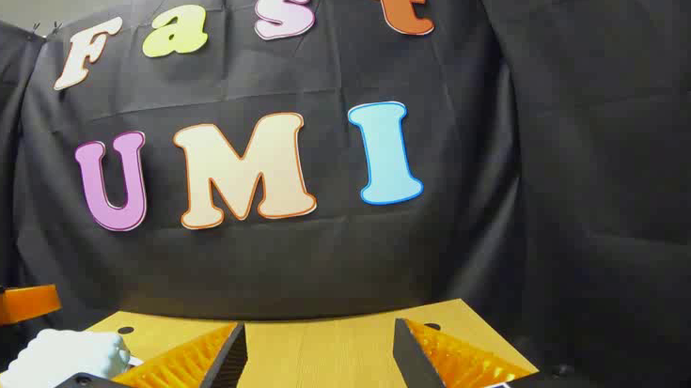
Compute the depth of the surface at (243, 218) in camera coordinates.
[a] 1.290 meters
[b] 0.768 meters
[b]
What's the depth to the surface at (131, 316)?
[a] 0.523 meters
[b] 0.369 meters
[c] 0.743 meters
[c]
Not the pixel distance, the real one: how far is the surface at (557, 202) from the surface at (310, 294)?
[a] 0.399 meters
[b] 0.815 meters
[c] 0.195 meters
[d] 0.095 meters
[b]
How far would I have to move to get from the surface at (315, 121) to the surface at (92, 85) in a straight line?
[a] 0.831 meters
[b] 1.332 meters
[a]
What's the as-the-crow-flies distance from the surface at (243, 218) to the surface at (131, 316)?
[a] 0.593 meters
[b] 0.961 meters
[a]
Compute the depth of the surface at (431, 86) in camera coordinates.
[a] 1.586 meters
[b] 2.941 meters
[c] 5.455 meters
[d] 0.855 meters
[d]
